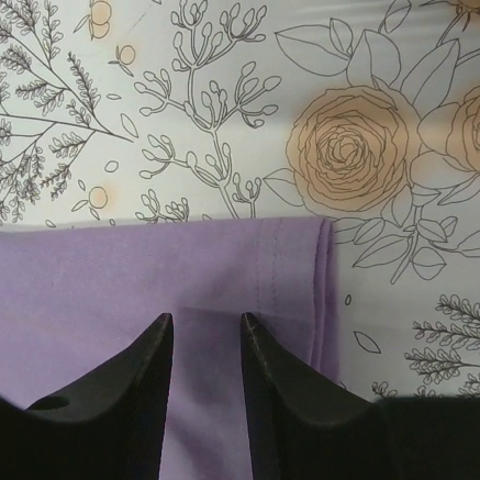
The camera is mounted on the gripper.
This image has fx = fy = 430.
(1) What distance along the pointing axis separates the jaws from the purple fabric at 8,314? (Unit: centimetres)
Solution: 2.9 centimetres
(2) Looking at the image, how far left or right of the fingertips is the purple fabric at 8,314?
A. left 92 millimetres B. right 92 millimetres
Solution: A
